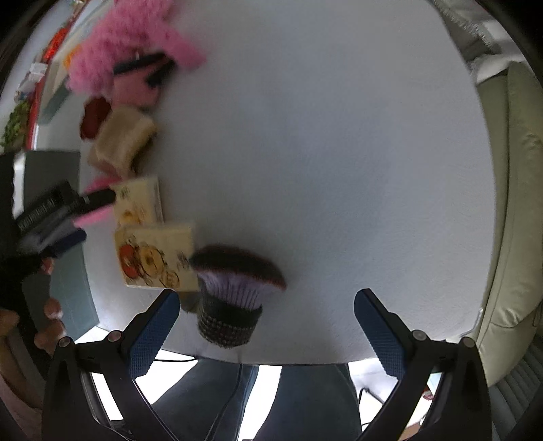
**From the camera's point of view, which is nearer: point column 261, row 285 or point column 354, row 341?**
point column 261, row 285

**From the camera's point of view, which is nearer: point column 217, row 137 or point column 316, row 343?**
point column 217, row 137

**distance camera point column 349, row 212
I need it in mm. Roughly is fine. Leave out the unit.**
155

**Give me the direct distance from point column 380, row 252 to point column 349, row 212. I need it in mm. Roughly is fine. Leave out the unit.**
45

